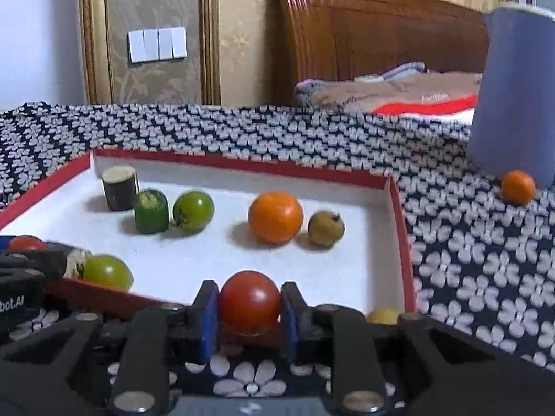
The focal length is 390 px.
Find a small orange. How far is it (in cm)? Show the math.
Position in the image: (276, 216)
Edge pixels: (248, 218), (303, 218)
Apparent size = 303 − 248 = 55 px
Actual size ≈ 4.2 cm
Distance from the camera = focal length × actual size ÷ apparent size = 390 × 4.2 ÷ 55 = 29.8 cm
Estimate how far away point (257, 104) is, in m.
1.348
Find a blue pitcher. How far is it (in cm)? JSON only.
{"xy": [523, 117], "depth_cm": 39.9}
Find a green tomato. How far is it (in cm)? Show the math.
Position in the image: (195, 206)
Edge pixels: (172, 211), (214, 211)
Apparent size = 214 − 172 = 42 px
Actual size ≈ 3.4 cm
Distance from the camera = focal length × actual size ÷ apparent size = 390 × 3.4 ÷ 42 = 31.6 cm
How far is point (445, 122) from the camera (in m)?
0.631
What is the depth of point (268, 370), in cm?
20.3
